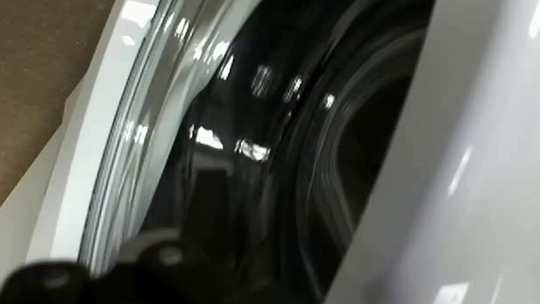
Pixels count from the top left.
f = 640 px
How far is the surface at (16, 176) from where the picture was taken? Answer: about 0.909 meters
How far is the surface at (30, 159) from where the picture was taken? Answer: about 0.896 meters
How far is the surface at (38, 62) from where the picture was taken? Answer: about 0.814 meters
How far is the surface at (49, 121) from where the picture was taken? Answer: about 0.866 meters
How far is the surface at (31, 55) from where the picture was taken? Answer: about 0.806 meters
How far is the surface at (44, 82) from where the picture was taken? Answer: about 0.832 meters
